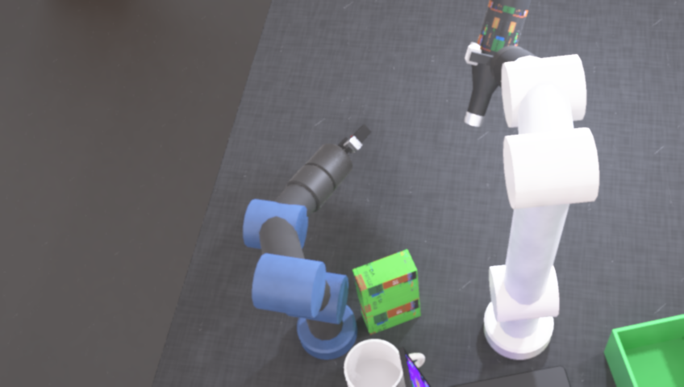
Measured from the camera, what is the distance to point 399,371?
1.384m

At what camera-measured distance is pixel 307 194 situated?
133.2 centimetres

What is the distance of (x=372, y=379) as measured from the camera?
1.382 m

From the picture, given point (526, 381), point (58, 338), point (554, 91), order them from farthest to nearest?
point (58, 338) > point (526, 381) > point (554, 91)

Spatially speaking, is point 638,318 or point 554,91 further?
point 638,318

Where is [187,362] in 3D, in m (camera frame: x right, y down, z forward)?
(-0.259, 0.283, 1.437)

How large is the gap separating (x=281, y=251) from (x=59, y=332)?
160.6 centimetres

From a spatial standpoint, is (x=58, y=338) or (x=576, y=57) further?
(x=58, y=338)

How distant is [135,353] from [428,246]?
1295 millimetres

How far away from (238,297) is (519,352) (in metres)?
0.486

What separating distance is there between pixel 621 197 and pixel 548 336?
31.8 centimetres

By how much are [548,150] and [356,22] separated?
957 millimetres

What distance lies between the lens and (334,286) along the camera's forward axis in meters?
1.284

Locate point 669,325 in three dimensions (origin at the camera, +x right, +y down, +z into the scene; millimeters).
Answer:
(500, 201, 1308)

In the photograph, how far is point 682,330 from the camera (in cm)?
133.8

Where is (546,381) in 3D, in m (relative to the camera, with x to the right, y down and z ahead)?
(0.319, 0.294, 1.340)

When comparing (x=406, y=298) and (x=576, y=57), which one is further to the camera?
(x=406, y=298)

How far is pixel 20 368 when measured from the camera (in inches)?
98.74

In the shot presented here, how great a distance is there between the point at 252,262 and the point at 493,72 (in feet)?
1.866

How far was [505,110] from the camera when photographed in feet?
3.654

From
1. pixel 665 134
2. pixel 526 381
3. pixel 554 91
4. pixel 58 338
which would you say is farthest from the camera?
pixel 58 338

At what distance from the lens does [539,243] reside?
3.501 ft

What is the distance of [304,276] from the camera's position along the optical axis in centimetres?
111.4
